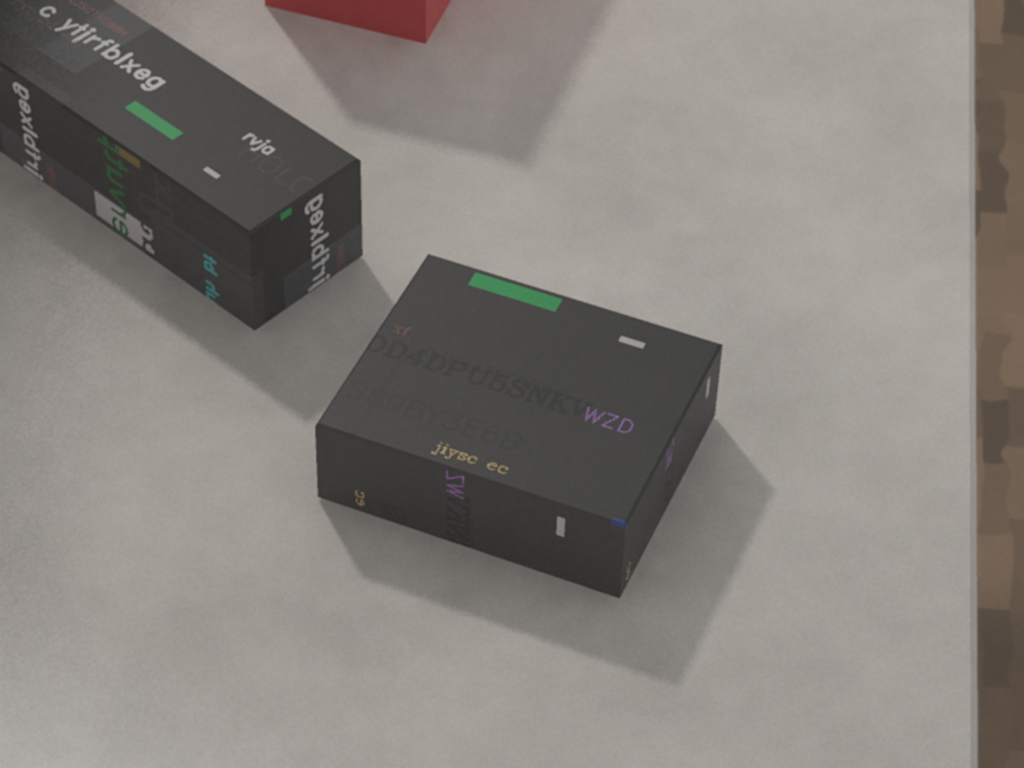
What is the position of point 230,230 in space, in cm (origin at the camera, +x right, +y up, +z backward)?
(-7.5, 4.1, -76.0)

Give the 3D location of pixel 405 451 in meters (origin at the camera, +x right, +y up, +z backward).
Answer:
(-0.027, -0.017, -0.713)

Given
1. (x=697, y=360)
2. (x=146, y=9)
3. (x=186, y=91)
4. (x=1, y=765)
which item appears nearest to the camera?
(x=1, y=765)

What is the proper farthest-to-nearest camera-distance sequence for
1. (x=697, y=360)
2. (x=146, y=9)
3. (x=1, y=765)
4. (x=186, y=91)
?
1. (x=146, y=9)
2. (x=186, y=91)
3. (x=697, y=360)
4. (x=1, y=765)

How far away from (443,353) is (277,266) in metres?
0.06

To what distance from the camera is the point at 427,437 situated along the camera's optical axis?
2.349 feet

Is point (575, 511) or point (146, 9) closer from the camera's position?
point (575, 511)

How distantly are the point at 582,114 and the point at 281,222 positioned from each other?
125 mm

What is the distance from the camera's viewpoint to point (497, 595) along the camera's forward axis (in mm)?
717

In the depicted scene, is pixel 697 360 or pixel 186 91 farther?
pixel 186 91

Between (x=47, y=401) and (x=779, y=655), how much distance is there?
0.684 ft

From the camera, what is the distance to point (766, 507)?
0.74m

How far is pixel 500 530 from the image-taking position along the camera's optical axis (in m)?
0.72

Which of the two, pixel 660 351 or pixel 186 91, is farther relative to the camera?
pixel 186 91

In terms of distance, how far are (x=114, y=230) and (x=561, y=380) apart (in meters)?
0.15

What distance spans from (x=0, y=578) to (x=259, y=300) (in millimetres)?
110

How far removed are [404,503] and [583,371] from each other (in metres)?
0.06

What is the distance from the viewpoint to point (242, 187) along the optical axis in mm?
767

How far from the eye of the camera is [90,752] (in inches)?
26.78

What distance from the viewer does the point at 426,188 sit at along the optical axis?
0.82 metres

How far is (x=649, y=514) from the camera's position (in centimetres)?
72.0

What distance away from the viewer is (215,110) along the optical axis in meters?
0.79

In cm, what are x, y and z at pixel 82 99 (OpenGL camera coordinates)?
(-12.0, 7.9, -79.1)
